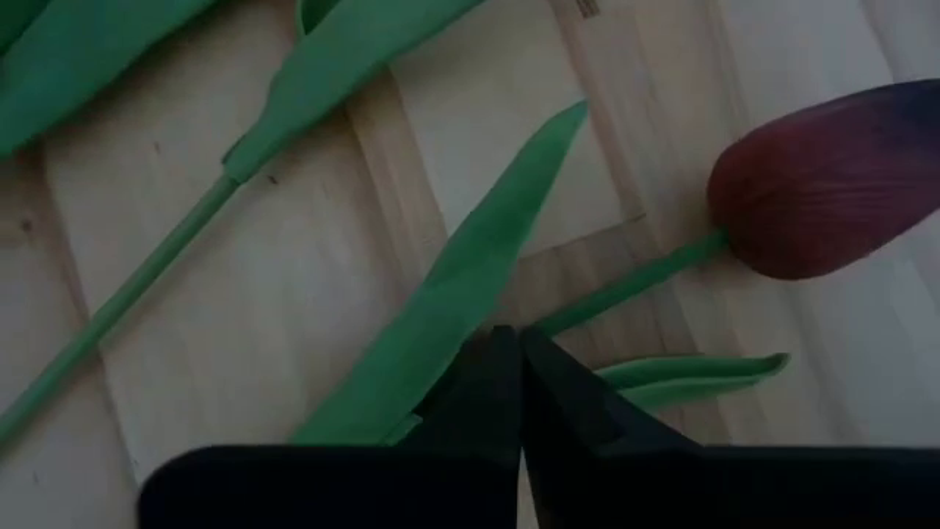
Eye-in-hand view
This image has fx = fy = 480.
Which way to the green leaf near [442, 315] from the tool tip, left or right? Answer: left
Which way to the dark maroon tulip near [823, 177] from the tool tip, left or right? Answer: right
